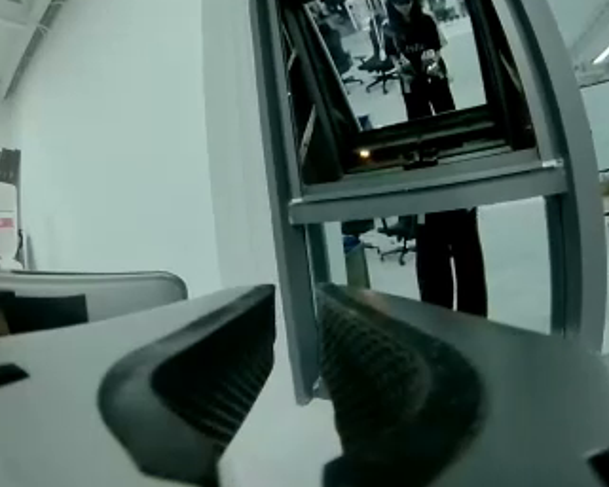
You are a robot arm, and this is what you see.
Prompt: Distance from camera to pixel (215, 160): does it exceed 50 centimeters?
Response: yes

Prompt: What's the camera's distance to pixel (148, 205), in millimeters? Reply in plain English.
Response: The distance between the lens and pixel (148, 205) is 768 millimeters.

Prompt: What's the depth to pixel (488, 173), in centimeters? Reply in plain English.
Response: The range from the camera to pixel (488, 173) is 59.5 centimeters.

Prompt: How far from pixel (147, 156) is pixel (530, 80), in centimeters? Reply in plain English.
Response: Taking depth into account, pixel (530, 80) and pixel (147, 156) are 103.0 centimeters apart.

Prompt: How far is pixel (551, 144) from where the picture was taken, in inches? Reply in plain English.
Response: The distance between the lens and pixel (551, 144) is 20.2 inches.

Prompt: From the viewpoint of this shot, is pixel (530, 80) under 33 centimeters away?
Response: no

